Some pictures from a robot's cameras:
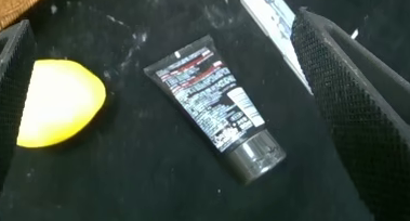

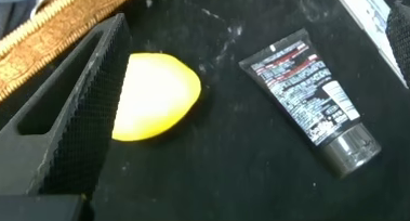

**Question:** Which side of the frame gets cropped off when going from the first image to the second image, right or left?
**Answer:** right

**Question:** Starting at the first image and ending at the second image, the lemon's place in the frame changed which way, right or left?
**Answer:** right

